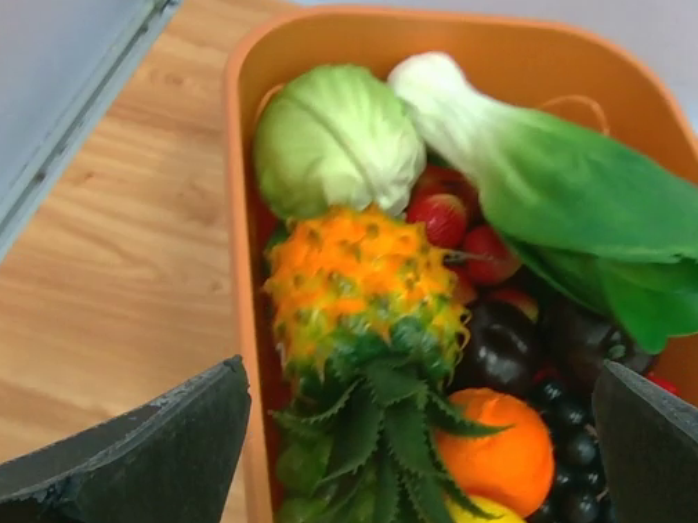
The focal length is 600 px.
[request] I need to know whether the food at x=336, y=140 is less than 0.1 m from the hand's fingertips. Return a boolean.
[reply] False
